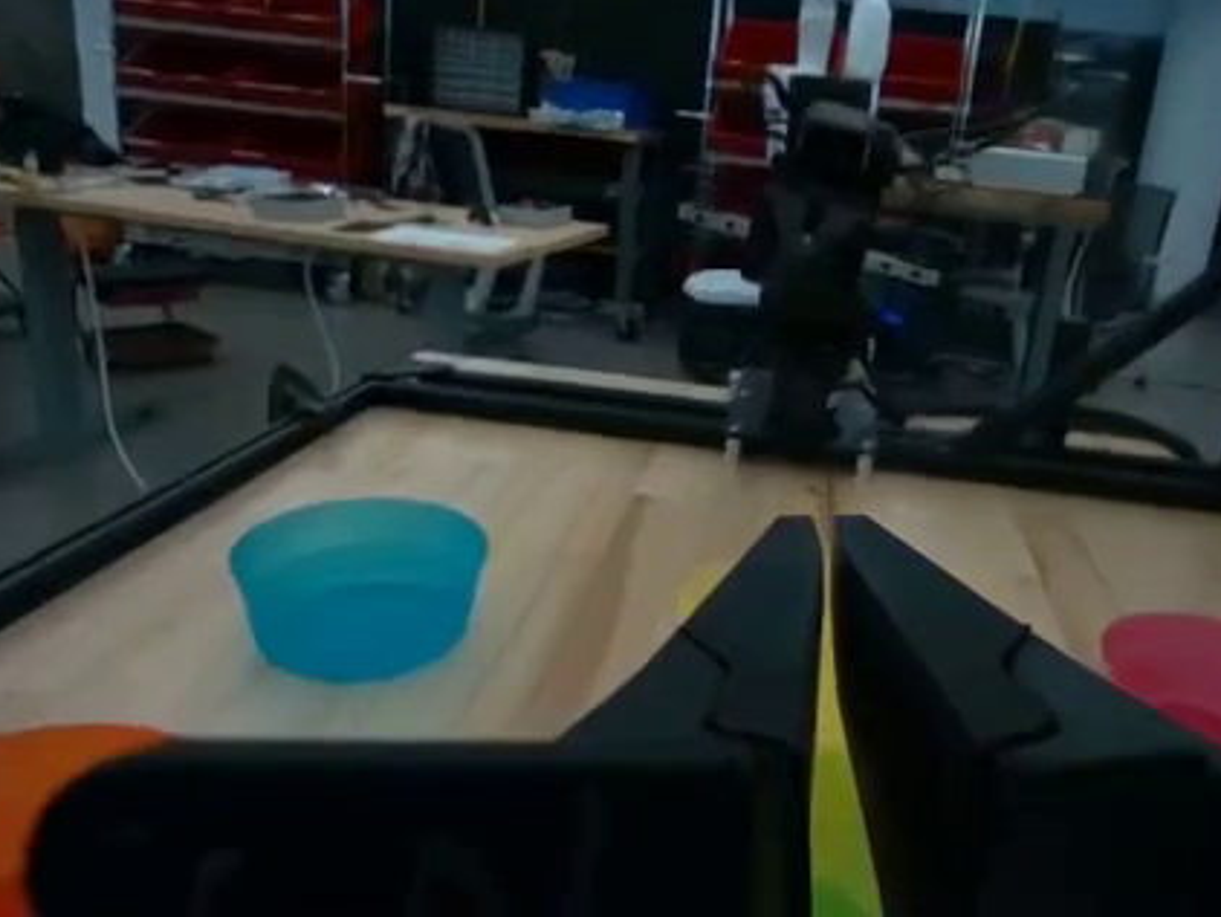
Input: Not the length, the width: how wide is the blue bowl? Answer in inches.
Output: 4.1 inches.
